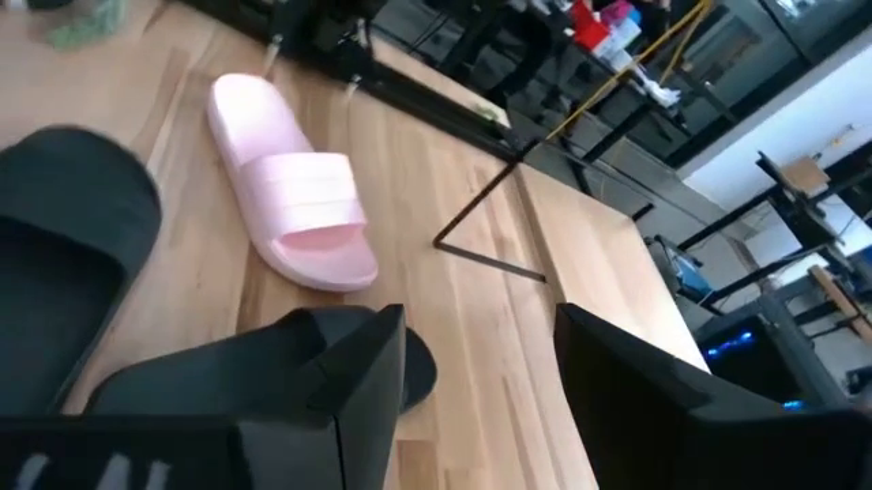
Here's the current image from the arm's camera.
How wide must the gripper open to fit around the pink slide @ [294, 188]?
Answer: 10.1 cm
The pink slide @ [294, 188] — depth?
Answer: 37.3 cm
